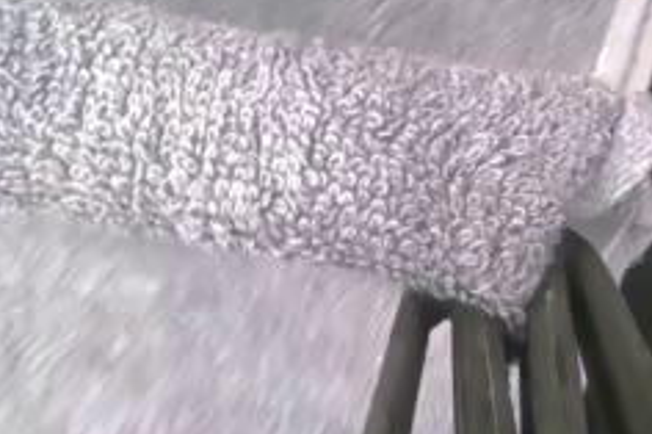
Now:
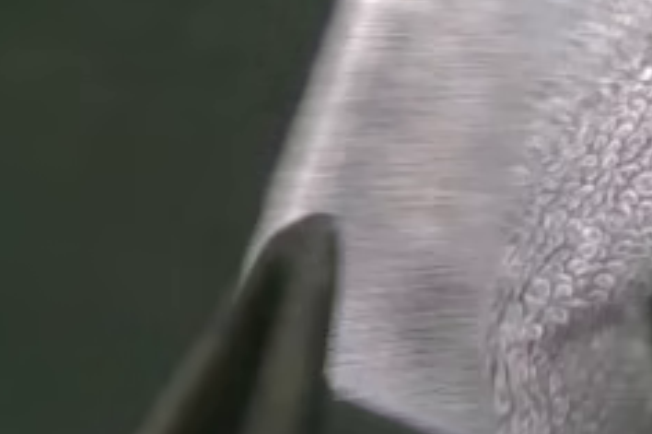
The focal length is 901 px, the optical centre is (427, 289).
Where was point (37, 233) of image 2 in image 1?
out of view
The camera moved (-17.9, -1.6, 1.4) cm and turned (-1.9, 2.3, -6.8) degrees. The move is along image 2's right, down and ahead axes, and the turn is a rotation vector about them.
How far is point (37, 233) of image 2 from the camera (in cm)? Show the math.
Same point in image 1: out of view, so can't triangulate
Depth ≈ 19.0 cm
